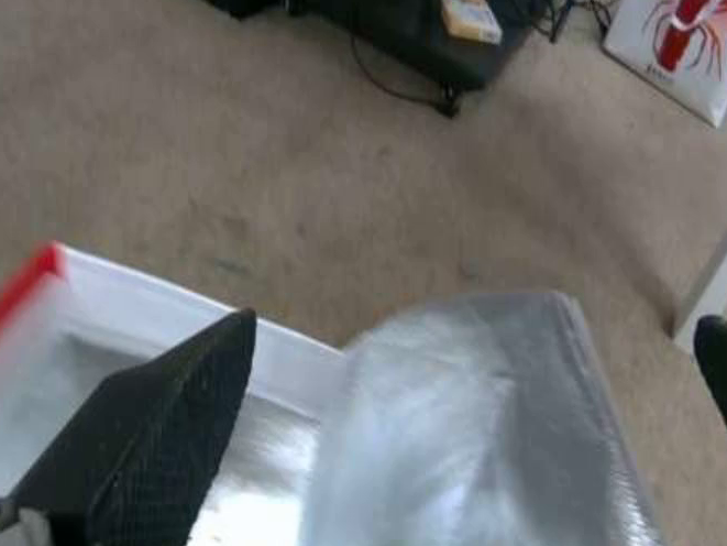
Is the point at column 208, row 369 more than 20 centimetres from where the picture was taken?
No.

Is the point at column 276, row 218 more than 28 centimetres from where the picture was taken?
Yes.

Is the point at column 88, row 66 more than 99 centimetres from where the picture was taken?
No.

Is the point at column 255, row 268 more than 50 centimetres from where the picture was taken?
Yes.

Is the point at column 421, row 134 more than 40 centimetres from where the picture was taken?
Yes.

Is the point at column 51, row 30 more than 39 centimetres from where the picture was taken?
Yes.

